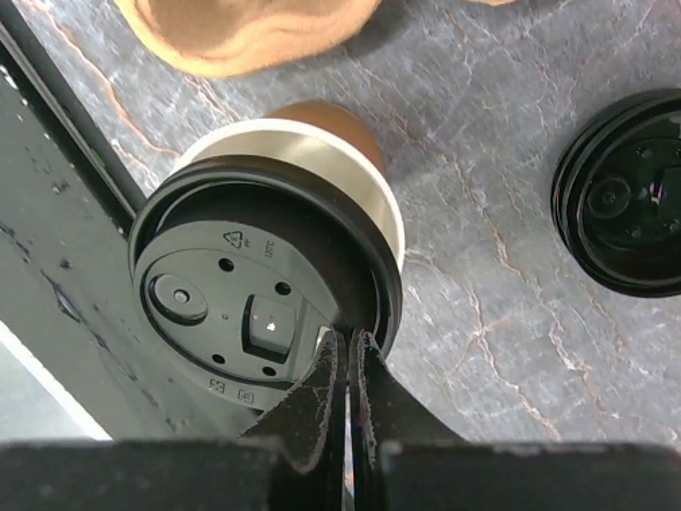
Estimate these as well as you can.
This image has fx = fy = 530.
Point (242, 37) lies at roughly 20.5 centimetres from the camera.
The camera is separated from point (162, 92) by 26.3 centimetres.
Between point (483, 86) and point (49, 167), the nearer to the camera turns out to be point (483, 86).
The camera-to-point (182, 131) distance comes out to 27.1 centimetres.
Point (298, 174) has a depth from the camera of 14.5 centimetres.
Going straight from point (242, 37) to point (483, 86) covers 11.1 centimetres.
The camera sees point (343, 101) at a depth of 25.5 centimetres.
